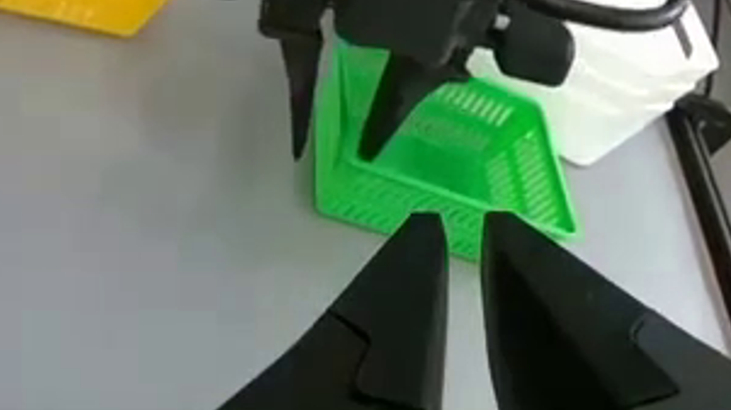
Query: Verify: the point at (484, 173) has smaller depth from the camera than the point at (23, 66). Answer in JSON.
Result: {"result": false}
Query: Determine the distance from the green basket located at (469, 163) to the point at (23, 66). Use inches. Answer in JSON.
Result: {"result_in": 10.6}
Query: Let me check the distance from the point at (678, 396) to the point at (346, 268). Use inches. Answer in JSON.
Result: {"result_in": 13.7}
